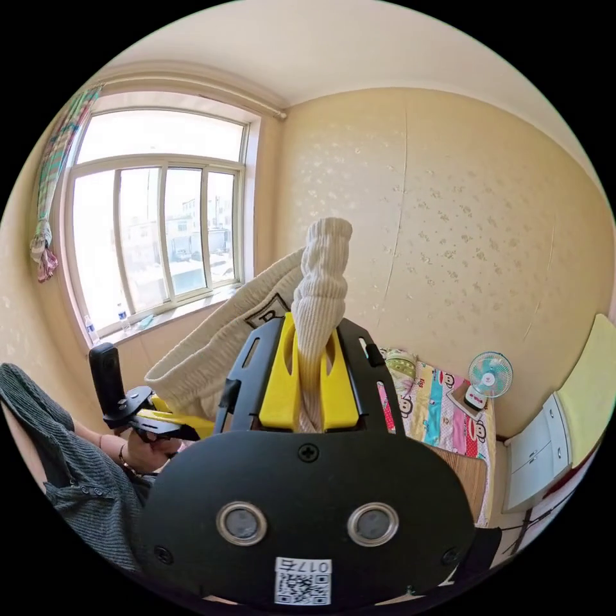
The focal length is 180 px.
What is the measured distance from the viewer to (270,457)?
0.045 meters

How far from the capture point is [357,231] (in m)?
1.303

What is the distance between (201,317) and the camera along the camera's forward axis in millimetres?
1132

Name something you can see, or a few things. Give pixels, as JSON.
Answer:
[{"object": "small fan", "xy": [488, 378]}, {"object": "window", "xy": [160, 224]}, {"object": "white cabinet", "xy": [536, 455]}, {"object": "pants", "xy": [317, 289]}]
